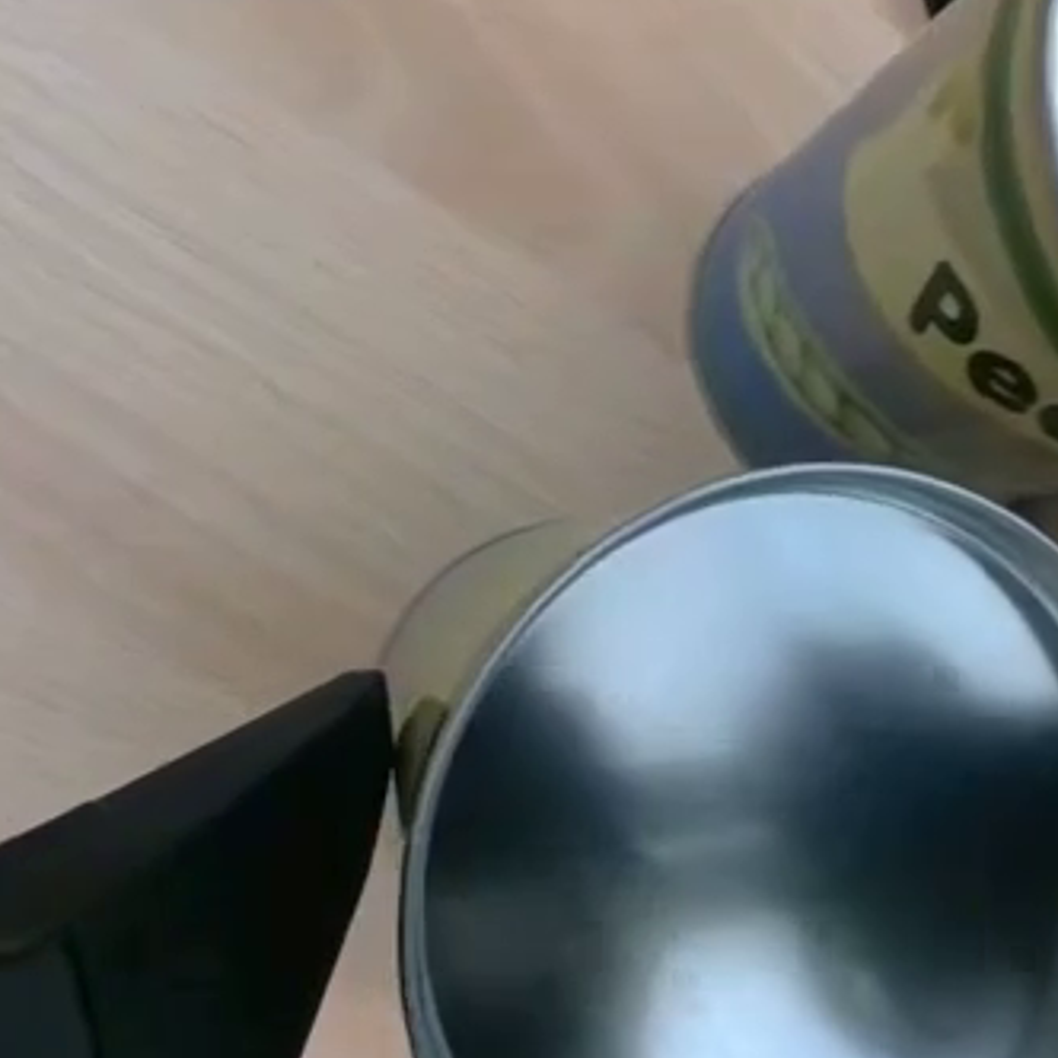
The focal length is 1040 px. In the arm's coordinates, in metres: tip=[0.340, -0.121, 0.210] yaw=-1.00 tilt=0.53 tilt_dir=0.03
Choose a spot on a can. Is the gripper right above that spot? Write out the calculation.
Can: pixel (772, 798)
Going straight down, the gripper lands at: (772, 705)
Gap right in the picture ~ -0.007 m
Gap up in the picture ~ -0.006 m
Picture right, in the arm's axes = (cos(yaw), sin(yaw)) = (cos(-1.00), sin(-1.00)) = (0.540, -0.841)
Picture up, in the arm's axes = (-sin(yaw), cos(yaw)) = (0.841, 0.540)
Move = gap right * picture right + gap up * picture up = -0.007 * (0.540, -0.841) + (-0.006) * (0.841, 0.540) = (-0.009, 0.003) m
Goal = tip + move = (0.340, -0.121) + (-0.009, 0.003) = (0.331, -0.118) m
Length of the move = sqrt((-0.009)**2 + 0.003**2) = 0.009 m
Lined up (within 0.02 m)? 0.009 < 0.02, so yes
